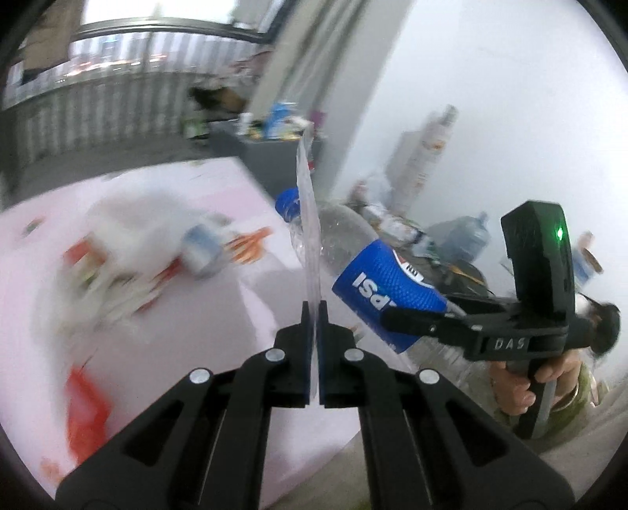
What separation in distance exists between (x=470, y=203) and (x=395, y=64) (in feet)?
3.503

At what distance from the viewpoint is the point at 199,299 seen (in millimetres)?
272

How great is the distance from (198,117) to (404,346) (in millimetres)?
2322

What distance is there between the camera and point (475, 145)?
50.11 inches

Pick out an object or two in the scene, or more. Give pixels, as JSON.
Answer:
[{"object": "clear plastic bag", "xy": [308, 220]}]

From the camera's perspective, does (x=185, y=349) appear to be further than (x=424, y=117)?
No

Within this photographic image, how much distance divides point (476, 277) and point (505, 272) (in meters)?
0.461

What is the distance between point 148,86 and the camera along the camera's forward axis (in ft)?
4.371

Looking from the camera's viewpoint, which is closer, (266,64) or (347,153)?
(266,64)

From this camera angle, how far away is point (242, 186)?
49.9 centimetres

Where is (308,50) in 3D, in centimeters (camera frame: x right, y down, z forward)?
(-3.8, -116.7, 105.0)

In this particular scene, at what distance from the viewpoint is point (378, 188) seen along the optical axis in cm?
165.2

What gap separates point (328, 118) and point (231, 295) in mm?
1416

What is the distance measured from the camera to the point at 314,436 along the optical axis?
194mm

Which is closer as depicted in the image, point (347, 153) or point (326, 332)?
point (326, 332)

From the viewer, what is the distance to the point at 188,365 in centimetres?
20.8

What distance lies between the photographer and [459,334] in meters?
0.133

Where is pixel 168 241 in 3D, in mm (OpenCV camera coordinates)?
(-148, -8, 211)
